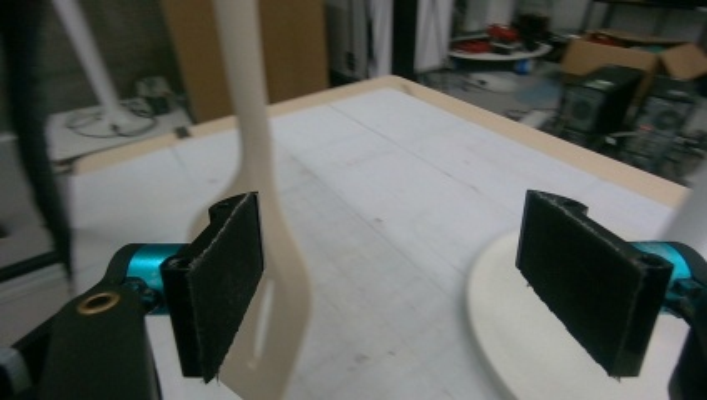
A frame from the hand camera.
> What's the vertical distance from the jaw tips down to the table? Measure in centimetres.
The drop is 15.5 cm.
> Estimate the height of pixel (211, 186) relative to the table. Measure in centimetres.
Its height is 0.0 cm.
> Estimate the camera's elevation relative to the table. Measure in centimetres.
The camera is at 22.6 cm.
